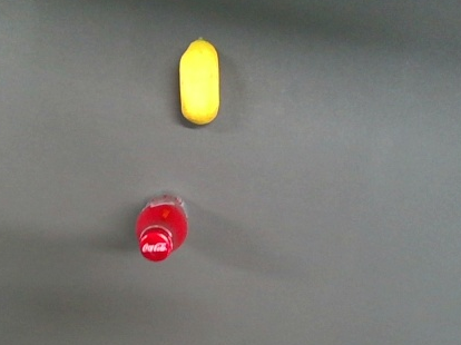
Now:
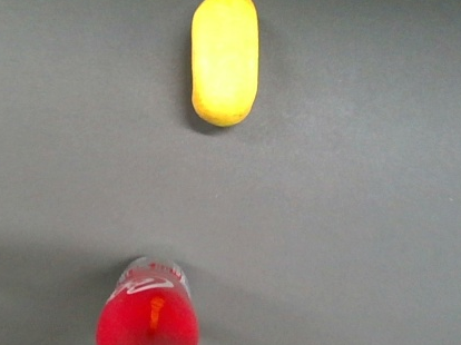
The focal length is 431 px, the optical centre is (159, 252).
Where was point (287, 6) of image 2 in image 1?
[241, 46]
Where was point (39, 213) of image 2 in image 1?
[87, 179]
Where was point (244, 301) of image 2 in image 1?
[217, 234]
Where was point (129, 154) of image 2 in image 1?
[143, 141]
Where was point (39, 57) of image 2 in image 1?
[86, 81]
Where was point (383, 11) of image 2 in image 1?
[301, 48]
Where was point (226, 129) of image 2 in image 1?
[203, 125]
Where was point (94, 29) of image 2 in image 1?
[120, 63]
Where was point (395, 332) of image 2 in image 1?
[316, 254]
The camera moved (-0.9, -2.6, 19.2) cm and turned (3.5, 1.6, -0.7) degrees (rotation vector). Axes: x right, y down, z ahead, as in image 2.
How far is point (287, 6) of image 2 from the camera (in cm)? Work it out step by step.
In image 1: (241, 46)
Lens distortion: small
Corrected for the turn = (241, 46) rotated by (-3.5, -1.6, 0.7) degrees = (229, 79)
Disparity in y = 79 - 6 = 73 px
Pixels from centre = 79 - 252 = -173 px
Depth = (focal length * move down - pixels from centre * move ahead) / disparity = (431 * (-2.6) - (-173) * 19.2) / 73 = (-1120.6 - (-3321.6)) / 73 = 2201 / 73 = 30.2 cm
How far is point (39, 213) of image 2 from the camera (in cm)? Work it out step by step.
In image 1: (87, 179)
Lens distortion: small
Corrected for the turn = (87, 179) rotated by (-3.5, -1.6, 0.7) degrees = (76, 205)
Disparity in x = 76 - 39 = 37 px
Pixels from centre = 76 - 159 = -83 px
Depth = (focal length * move right - pixels from centre * move ahead) / disparity = (431 * (-0.9) - (-83) * 19.2) / 37 = (-387.9 - (-1593.6)) / 37 = 1205.7 / 37 = 32.6 cm
